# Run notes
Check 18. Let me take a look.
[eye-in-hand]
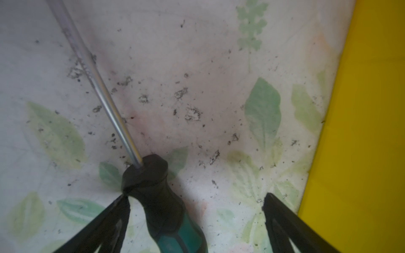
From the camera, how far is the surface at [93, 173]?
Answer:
Relative to the camera, the surface at [93, 173] sits at a depth of 0.096 m.
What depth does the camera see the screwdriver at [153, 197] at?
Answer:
The distance from the camera to the screwdriver at [153, 197] comes out to 0.086 m.
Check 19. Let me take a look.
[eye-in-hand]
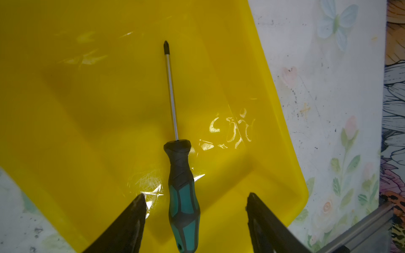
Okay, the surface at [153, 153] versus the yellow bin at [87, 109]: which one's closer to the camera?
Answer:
Weighing the surface at [153, 153] against the yellow bin at [87, 109] for camera distance, the nearer is the yellow bin at [87, 109].
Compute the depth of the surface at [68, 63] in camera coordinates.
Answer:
The surface at [68, 63] appears at a camera distance of 0.124 m.
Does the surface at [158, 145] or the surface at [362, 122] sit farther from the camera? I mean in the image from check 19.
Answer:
In terms of distance to the camera, between the surface at [158, 145] and the surface at [362, 122] the larger belongs to the surface at [362, 122].
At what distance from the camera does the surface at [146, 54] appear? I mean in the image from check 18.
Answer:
The picture puts the surface at [146, 54] at a depth of 0.085 m.
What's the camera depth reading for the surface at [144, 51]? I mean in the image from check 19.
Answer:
The camera depth at the surface at [144, 51] is 0.146 m.
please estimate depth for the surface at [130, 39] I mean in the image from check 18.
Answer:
The camera is separated from the surface at [130, 39] by 0.081 m.
